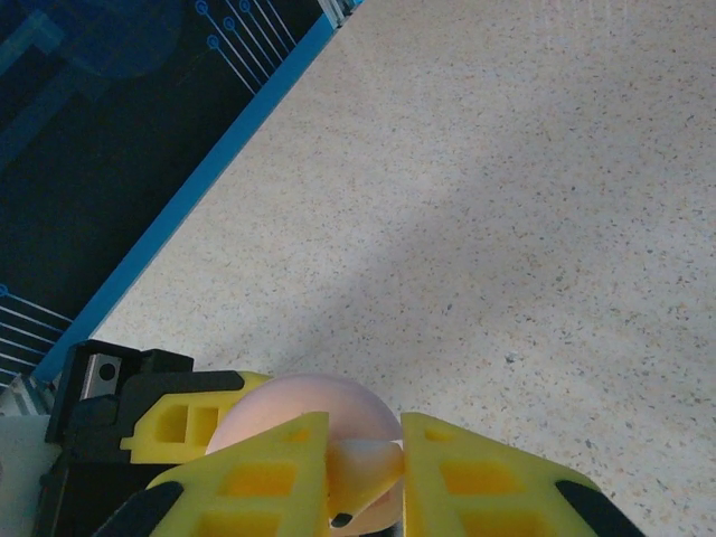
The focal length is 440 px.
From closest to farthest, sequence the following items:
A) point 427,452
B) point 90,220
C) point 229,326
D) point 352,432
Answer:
point 427,452 → point 352,432 → point 229,326 → point 90,220

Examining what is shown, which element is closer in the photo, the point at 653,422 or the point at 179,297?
the point at 653,422

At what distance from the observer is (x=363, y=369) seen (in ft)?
1.196

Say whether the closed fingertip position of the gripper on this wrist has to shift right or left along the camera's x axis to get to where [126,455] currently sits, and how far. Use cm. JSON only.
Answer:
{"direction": "left", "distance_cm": 6.8}

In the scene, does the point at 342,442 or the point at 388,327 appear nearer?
the point at 342,442

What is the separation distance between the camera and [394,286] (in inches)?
15.41

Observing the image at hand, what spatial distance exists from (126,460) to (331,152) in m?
0.445

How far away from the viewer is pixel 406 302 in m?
0.378

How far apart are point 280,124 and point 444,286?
36.5 cm

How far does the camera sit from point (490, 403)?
1.011ft

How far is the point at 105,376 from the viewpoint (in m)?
0.153

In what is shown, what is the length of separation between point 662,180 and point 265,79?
0.581 meters

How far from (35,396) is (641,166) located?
2.351 ft

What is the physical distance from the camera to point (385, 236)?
0.424 metres

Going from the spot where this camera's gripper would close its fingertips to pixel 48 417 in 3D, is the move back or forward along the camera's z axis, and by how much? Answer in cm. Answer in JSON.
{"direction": "forward", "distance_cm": 5.1}

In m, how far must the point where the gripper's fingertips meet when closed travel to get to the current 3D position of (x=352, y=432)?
0.007

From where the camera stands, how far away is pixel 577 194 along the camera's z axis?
1.172ft

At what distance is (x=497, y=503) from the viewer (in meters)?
0.058

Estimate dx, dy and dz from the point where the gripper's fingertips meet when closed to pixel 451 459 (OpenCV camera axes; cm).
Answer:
(1.3, -0.5, -2.3)

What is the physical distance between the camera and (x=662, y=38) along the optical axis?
0.395 m

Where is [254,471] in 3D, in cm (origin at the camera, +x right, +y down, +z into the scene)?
(-1.7, 3.2, 7.1)

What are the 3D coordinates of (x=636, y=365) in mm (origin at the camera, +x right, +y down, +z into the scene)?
(179, 60, 281)

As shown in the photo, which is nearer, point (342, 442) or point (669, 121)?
point (342, 442)

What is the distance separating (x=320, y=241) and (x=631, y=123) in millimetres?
301

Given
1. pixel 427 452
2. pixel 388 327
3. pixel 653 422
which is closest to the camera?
pixel 427 452

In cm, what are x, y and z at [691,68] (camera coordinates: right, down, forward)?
(28.2, -17.3, 36.8)

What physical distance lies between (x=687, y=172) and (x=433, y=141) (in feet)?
0.733
